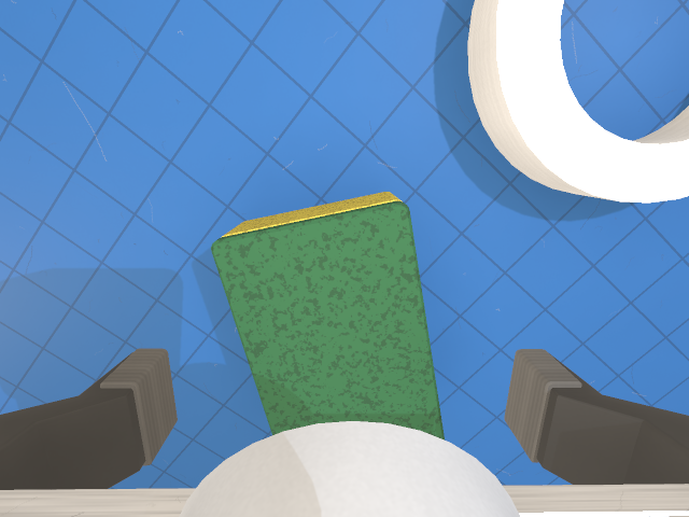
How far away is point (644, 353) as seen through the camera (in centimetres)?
16.4

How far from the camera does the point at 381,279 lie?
0.373 ft

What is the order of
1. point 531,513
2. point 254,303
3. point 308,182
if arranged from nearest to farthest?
1. point 531,513
2. point 254,303
3. point 308,182

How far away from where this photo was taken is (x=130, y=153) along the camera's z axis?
0.445ft

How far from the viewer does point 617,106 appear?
0.434 feet

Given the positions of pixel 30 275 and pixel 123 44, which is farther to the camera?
pixel 30 275

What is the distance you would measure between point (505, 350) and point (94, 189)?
0.192 metres

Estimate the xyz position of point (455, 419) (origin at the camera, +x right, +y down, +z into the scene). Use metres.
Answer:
(0.056, 0.081, 0.174)

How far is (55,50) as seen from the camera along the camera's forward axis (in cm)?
12.5

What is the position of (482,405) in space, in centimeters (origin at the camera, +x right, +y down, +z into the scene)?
(6.9, 7.3, 17.2)

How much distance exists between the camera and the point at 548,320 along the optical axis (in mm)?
158

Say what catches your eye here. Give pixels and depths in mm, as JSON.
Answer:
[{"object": "sponge", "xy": [333, 315], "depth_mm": 117}]

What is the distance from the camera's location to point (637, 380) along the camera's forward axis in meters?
0.168

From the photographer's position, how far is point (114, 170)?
13.7 cm

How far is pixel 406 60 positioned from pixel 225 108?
0.229 feet

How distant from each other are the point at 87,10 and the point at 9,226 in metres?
0.091

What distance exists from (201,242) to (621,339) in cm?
19.6

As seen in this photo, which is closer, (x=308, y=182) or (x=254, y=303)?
(x=254, y=303)
